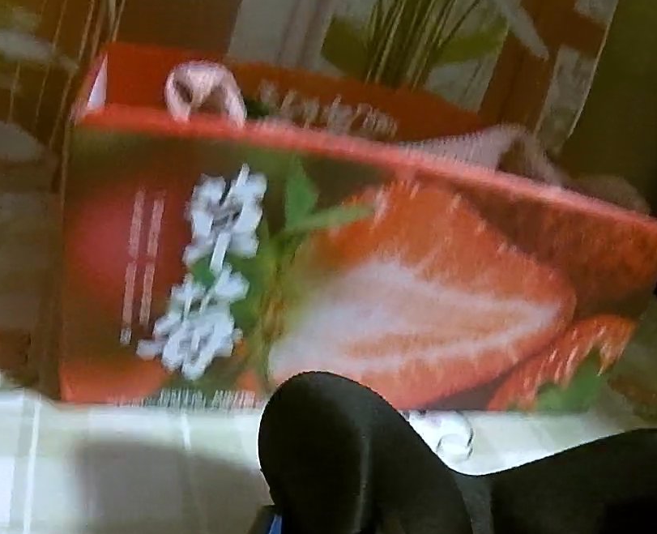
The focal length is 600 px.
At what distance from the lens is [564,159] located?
0.692m

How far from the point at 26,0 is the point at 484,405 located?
496mm

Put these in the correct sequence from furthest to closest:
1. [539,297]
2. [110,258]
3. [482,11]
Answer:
1. [482,11]
2. [539,297]
3. [110,258]

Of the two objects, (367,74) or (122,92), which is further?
(367,74)

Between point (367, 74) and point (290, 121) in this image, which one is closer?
point (290, 121)

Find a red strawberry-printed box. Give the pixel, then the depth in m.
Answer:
(351, 283), 0.245 m

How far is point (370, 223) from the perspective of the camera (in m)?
0.234

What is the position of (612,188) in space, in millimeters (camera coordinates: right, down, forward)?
(162, -50, 321)

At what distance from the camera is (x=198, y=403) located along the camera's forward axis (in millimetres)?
253

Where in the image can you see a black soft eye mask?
(496, 502)

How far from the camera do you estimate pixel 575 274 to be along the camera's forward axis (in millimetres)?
276

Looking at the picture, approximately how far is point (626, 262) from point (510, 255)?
0.074 meters

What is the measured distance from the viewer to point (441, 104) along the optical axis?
0.455 m

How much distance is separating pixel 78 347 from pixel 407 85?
19.23 inches

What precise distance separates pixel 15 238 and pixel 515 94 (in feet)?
1.695

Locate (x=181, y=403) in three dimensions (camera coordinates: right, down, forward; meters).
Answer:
(-0.063, 0.057, 0.250)

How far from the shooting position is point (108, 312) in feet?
0.724

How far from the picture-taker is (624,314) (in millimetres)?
303

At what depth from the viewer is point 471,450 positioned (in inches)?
10.95
